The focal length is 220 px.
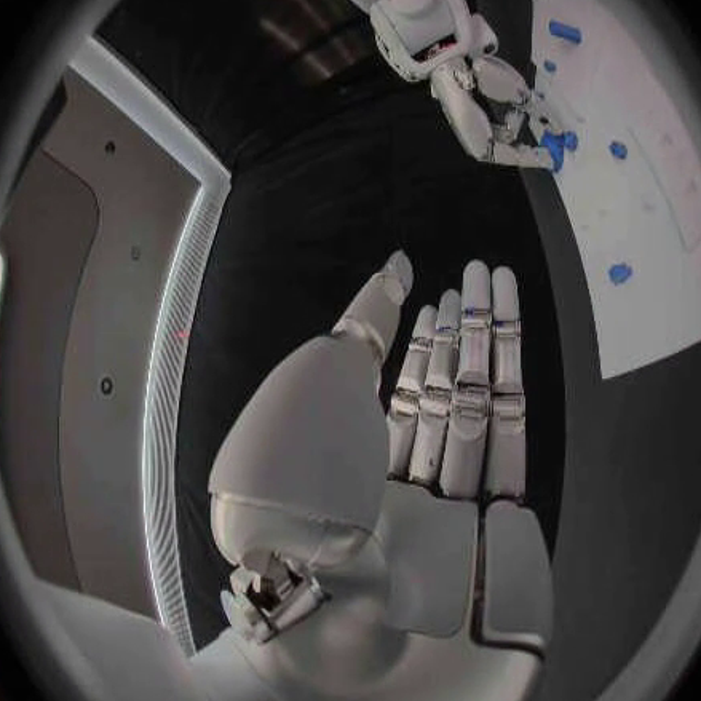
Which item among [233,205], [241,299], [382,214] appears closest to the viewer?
[382,214]

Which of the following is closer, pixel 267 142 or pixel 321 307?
pixel 321 307

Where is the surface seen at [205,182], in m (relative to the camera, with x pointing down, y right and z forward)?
(-1.123, -1.239, 1.403)

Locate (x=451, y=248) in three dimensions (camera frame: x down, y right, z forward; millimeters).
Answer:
(-257, 312, 608)

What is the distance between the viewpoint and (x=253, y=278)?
1.066 metres

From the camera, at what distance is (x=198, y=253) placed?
138.7 centimetres

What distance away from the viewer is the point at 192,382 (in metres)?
1.148

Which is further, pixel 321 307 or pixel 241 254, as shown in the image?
pixel 241 254

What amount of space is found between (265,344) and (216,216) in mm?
1314

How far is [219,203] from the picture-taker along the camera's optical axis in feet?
5.039

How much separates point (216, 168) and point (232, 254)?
3.086 feet

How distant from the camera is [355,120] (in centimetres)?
104.0

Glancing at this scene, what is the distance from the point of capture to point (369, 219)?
80.4 cm

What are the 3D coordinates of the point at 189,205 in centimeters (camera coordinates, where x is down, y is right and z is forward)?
(-90.5, -127.6, 130.1)

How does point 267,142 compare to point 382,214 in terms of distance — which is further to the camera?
point 267,142

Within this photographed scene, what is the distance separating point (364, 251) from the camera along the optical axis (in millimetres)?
782

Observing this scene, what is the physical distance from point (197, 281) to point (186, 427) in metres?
0.837

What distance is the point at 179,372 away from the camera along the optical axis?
1227 millimetres

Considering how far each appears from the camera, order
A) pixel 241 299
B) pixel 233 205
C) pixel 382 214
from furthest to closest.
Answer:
pixel 233 205 → pixel 241 299 → pixel 382 214

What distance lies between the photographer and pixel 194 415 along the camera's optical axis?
1066mm

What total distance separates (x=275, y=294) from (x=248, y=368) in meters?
0.292

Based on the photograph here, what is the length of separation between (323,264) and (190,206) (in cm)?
138.9

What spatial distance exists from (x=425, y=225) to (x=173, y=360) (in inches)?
63.03
